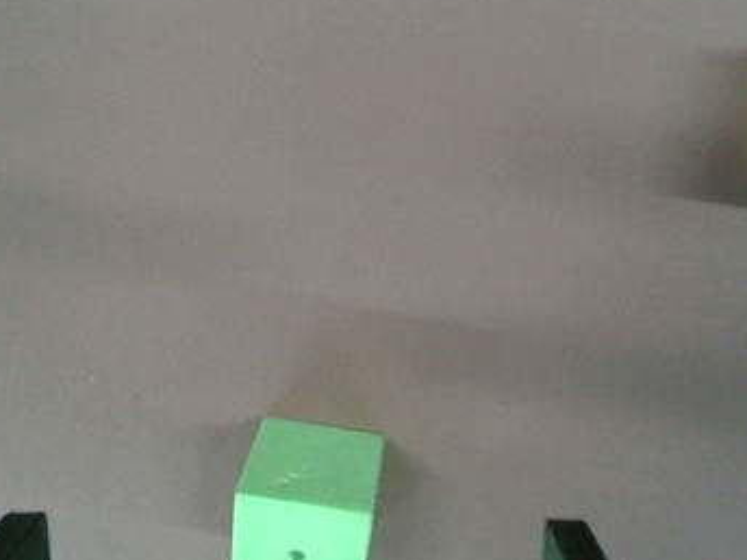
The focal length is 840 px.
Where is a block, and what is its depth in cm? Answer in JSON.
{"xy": [307, 487], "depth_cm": 37.4}
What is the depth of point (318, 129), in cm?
36.4
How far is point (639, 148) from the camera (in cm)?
35.1
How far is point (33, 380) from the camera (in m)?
0.428
